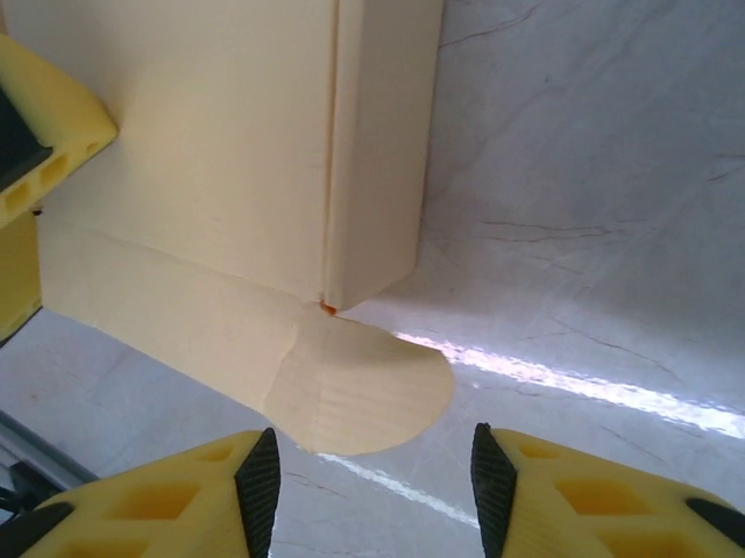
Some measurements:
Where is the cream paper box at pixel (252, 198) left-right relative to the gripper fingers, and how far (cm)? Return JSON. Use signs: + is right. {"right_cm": -3.1}
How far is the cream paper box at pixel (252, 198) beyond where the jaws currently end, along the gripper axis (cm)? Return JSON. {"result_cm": 4.4}
